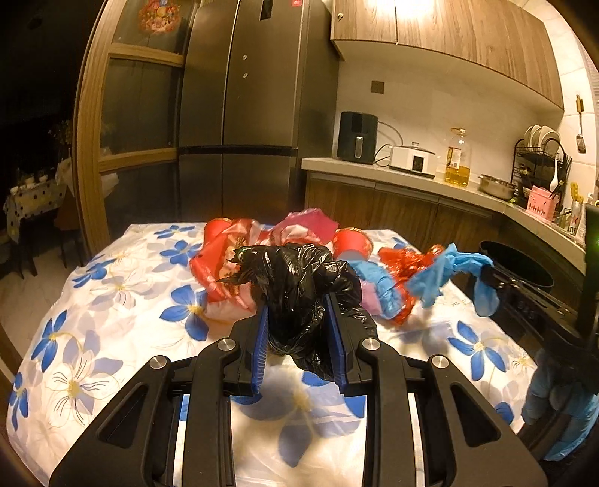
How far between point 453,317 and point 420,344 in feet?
0.31

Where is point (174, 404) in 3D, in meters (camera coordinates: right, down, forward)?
(-0.042, 0.054, 0.056)

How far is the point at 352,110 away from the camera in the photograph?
51.12 inches

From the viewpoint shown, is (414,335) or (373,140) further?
(373,140)

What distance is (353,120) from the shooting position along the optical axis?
44.17 inches

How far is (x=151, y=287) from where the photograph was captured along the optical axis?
0.935ft

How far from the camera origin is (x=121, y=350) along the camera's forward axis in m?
0.17

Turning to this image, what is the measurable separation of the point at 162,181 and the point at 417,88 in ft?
5.51

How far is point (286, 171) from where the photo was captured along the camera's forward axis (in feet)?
3.02

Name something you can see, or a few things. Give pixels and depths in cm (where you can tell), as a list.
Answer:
- tall steel fridge (240, 112): 88.6 cm
- table (94, 318)
- crumpled black bag (300, 285): 11.0 cm
- wooden door (131, 112): 81.6 cm

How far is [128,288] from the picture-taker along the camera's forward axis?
0.27 metres

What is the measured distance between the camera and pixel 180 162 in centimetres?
111.7

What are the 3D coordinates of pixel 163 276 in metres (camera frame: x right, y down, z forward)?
(-0.209, 0.049, 0.316)

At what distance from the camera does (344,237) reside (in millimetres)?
395

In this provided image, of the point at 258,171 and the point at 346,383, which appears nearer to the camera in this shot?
the point at 346,383

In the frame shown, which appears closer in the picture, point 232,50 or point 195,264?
point 195,264

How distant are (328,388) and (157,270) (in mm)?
309

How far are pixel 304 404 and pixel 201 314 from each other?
161 millimetres
